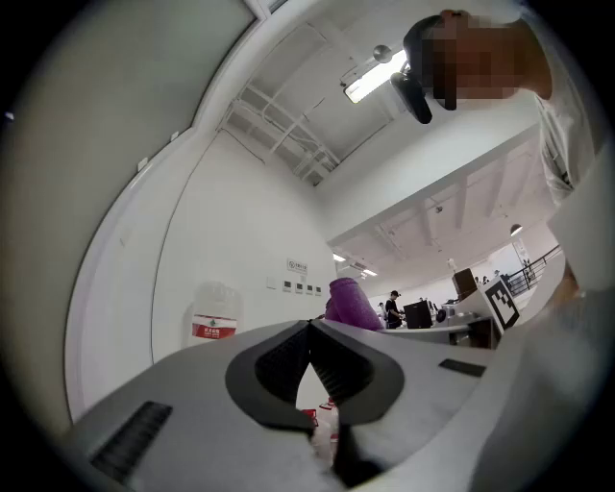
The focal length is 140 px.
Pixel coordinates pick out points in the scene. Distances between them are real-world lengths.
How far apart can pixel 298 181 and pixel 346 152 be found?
102.9 cm

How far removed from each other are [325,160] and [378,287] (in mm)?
6157

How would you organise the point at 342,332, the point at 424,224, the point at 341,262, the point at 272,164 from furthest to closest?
the point at 341,262 → the point at 424,224 → the point at 272,164 → the point at 342,332

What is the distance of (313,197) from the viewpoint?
2282 millimetres

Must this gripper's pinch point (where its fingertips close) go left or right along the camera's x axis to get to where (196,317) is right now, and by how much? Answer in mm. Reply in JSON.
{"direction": "left", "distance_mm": 523}

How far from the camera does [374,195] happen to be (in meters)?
1.648

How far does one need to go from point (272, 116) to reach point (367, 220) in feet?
6.350

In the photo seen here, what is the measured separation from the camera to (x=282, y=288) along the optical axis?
116.9 centimetres

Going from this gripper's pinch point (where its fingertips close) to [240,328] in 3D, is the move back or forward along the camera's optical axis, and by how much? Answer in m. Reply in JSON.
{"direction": "forward", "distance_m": 0.508}

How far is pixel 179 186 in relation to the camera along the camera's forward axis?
814 mm

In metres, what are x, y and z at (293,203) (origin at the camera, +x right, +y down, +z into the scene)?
(-0.190, -0.548, 1.811)

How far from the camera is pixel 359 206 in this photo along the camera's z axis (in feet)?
5.791

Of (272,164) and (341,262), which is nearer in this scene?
(272,164)

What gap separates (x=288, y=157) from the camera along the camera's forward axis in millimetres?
2122

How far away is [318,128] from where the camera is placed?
6.175 feet

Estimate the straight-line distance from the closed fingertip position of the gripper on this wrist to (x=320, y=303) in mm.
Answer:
1424

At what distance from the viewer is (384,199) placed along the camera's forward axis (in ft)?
5.002

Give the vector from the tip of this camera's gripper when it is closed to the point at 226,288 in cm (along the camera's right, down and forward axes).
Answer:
(-40.9, 15.7, 52.9)

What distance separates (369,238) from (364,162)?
266.3 cm

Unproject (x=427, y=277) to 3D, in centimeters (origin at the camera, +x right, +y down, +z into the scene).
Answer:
(491.2, 130.3, 495.0)

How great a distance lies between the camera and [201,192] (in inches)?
37.26

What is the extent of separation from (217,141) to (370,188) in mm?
1903

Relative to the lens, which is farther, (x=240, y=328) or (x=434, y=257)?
(x=434, y=257)

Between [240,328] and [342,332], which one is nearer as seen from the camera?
[342,332]

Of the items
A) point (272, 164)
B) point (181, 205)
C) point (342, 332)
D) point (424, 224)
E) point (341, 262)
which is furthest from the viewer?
point (341, 262)

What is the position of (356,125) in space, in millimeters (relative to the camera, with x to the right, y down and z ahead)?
(767, -1906, 1837)

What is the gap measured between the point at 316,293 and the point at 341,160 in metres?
2.248
